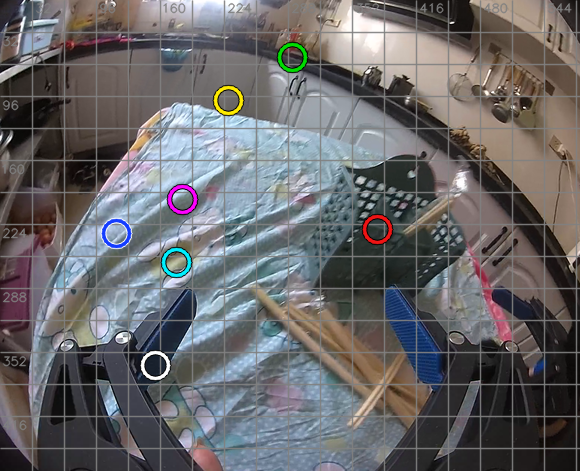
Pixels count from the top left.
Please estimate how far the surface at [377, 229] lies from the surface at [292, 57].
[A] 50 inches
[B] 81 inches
[A] 50 inches
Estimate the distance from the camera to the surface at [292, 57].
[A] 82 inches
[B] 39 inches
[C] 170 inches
[B] 39 inches
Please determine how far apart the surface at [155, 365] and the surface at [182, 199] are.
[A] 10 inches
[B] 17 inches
[A] 10 inches
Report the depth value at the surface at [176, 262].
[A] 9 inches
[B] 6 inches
[A] 9 inches
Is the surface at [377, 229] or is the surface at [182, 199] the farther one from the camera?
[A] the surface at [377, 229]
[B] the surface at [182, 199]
[B] the surface at [182, 199]
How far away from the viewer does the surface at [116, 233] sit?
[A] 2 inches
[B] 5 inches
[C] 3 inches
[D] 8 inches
[D] 8 inches
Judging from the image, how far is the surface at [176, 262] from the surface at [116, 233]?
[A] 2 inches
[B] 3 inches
[B] 3 inches
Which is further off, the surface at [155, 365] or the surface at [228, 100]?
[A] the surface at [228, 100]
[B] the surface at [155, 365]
[A] the surface at [228, 100]
